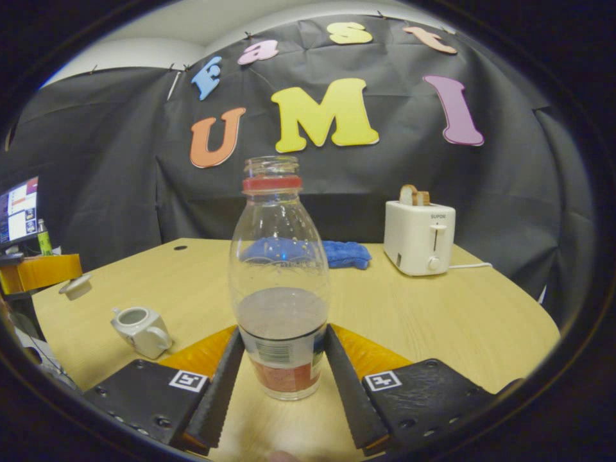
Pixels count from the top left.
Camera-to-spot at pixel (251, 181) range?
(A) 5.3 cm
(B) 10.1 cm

(B)

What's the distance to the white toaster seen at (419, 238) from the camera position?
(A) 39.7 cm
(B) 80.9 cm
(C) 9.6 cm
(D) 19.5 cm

(A)

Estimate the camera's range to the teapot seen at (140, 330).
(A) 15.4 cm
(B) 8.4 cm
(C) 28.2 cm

(A)

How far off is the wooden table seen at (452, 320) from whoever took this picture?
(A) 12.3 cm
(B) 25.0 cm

(B)

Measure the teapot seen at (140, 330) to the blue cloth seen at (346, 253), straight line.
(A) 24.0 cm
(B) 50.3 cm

(B)

